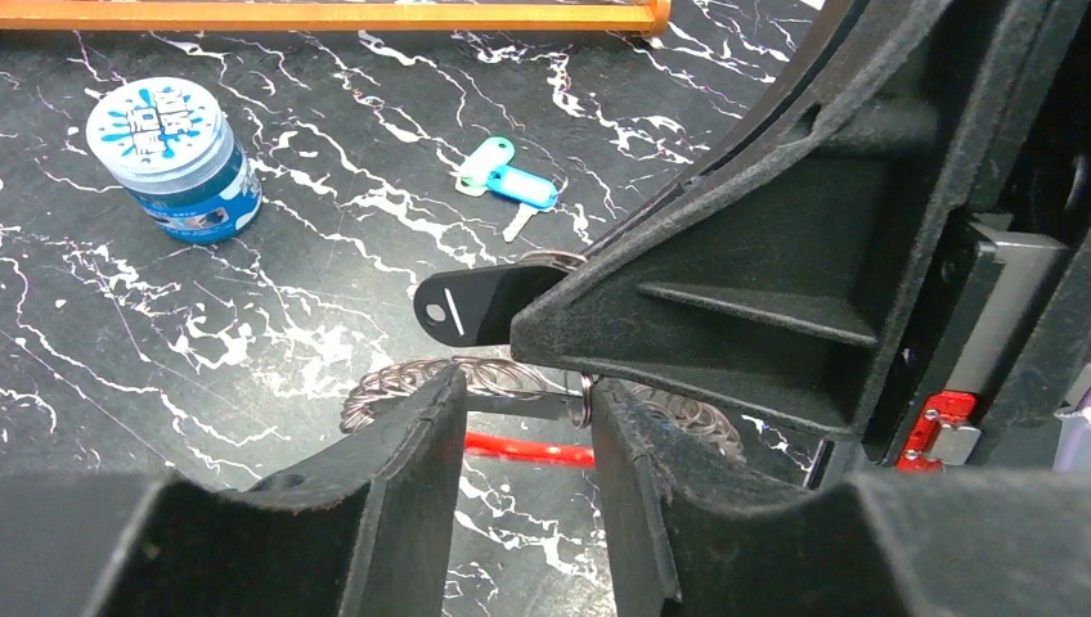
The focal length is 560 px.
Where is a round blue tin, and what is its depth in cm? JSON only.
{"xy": [165, 144], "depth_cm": 28.0}
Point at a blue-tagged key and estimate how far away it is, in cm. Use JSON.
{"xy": [512, 183], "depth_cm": 37.4}
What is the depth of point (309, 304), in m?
0.329
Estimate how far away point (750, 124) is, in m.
0.122
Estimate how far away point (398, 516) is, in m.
0.073
